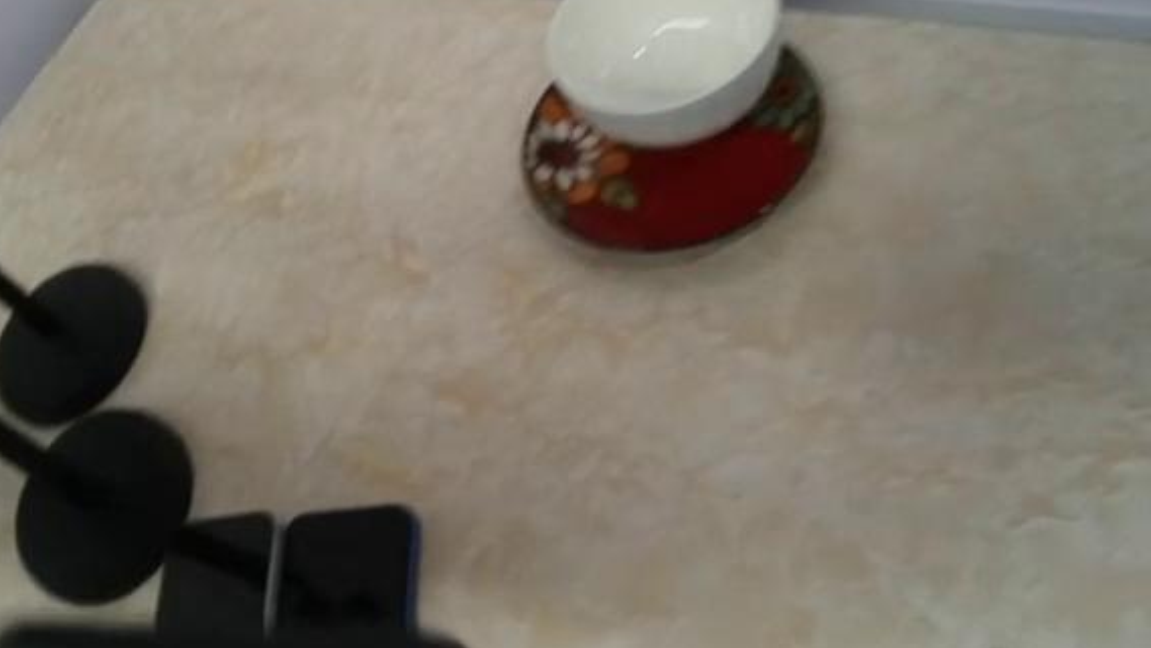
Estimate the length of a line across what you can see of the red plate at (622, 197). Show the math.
Physical size ≈ 15.3 cm
Opposite edges: (527, 182), (820, 132)
Size in the image = √((820 − 527)² + (182 − 132)²) = 297 px
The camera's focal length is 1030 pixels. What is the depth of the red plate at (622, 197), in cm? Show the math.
Depth = focal length × physical size ÷ size in the image = 1030 × 15.3 ÷ 297 = 53.1 cm
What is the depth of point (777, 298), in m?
0.470
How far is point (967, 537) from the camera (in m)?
0.374
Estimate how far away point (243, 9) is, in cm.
77.8
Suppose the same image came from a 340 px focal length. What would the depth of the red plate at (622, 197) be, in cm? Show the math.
Depth = focal length × physical size ÷ size in the image = 340 × 15.3 ÷ 297 = 17.5 cm
